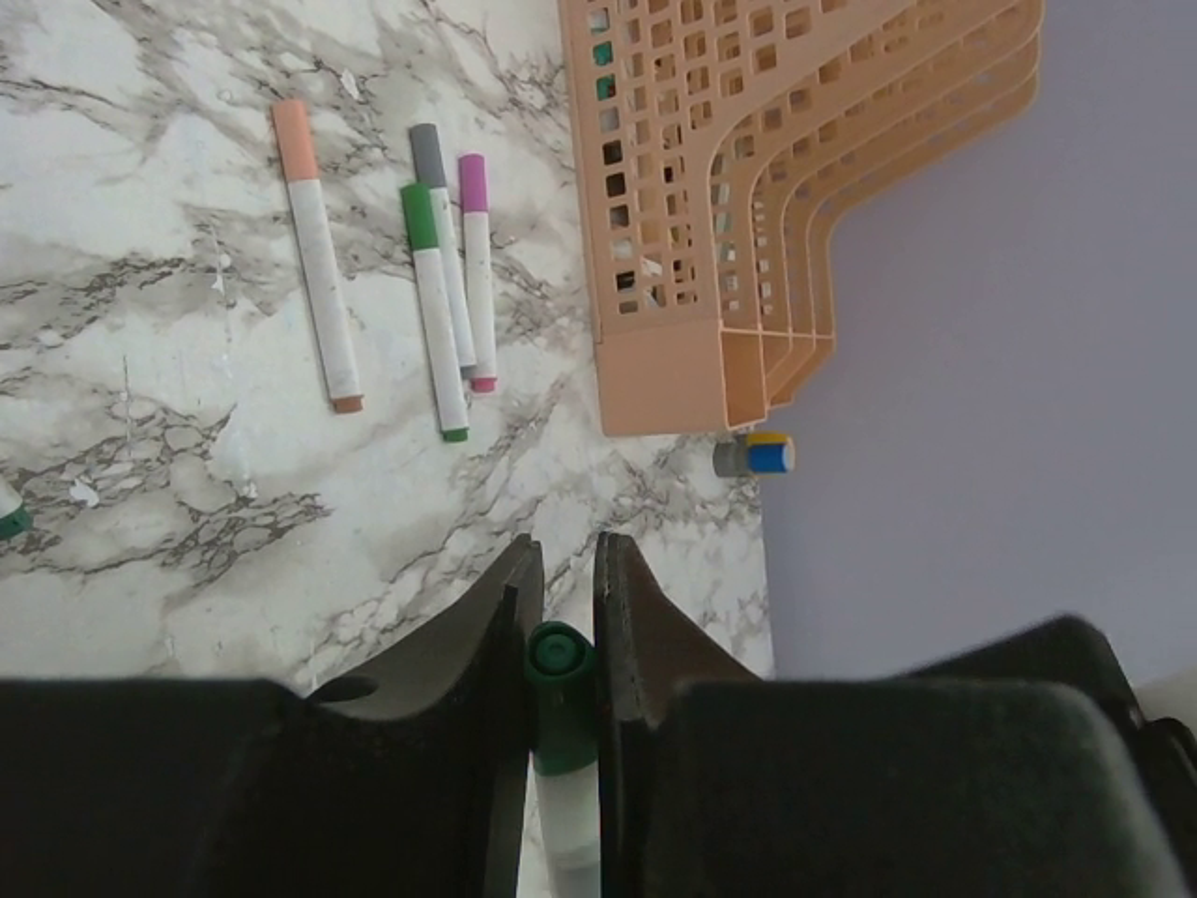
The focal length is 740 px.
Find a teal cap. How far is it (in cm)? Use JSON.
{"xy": [418, 197], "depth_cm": 34.0}
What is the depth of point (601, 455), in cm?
49.6
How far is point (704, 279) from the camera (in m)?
0.448
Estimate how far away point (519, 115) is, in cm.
42.9
